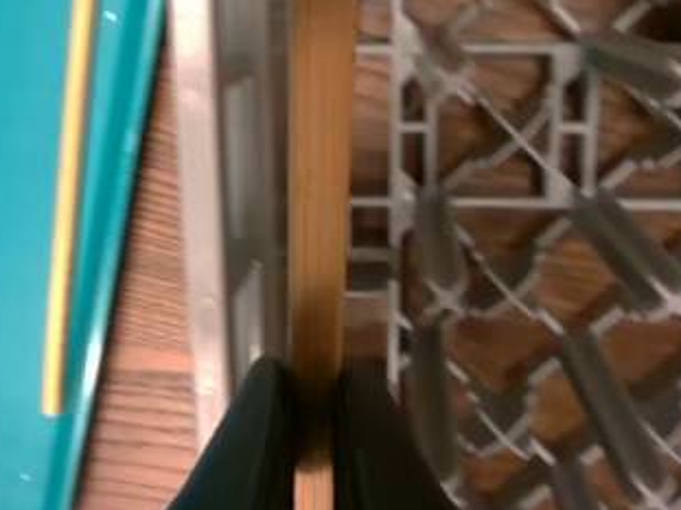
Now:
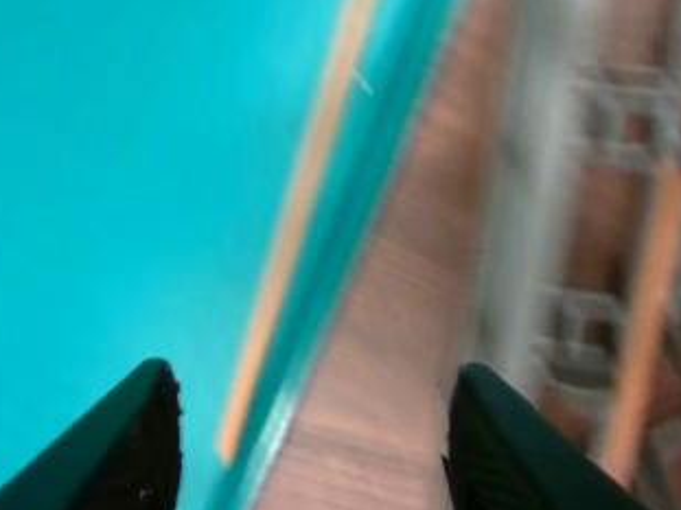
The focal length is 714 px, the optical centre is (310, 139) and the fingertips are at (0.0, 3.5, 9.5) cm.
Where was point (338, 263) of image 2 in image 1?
[111, 202]
